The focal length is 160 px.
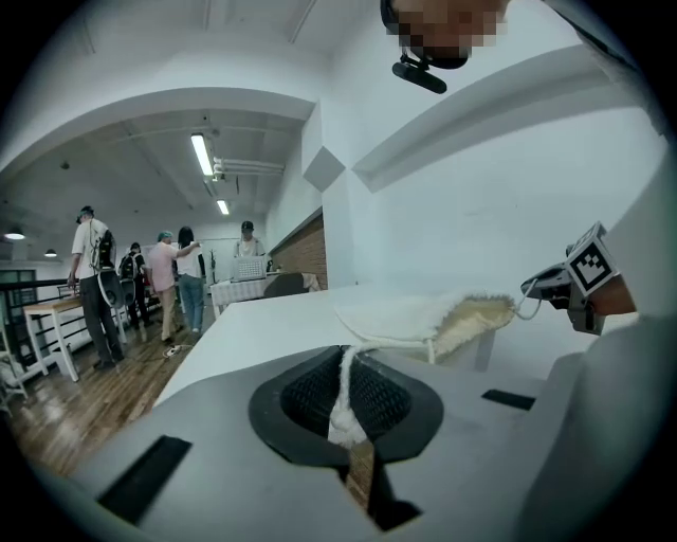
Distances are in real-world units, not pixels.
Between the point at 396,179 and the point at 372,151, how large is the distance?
0.677ft

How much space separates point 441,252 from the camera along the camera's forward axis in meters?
0.663

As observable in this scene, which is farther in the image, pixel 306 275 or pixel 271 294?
pixel 306 275

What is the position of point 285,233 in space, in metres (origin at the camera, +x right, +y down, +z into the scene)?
(-1.041, -0.666, 2.952)

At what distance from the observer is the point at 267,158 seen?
2826 millimetres

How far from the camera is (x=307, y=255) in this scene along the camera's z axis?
7.734ft

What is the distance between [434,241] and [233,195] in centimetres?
483.6

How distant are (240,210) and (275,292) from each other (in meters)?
5.576

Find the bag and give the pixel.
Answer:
(423, 317)

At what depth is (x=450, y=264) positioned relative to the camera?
63.2 cm

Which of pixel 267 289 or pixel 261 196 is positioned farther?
pixel 261 196

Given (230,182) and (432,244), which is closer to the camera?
(432,244)

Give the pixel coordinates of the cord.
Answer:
[345,386]

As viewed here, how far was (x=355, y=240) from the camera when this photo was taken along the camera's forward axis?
0.920 meters

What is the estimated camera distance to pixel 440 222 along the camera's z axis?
0.651 m

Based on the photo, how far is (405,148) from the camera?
735mm

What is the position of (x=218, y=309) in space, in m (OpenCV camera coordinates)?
(-1.254, 0.434, 1.404)

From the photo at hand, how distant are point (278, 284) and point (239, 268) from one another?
607mm

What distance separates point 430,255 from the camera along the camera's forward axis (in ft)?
2.361
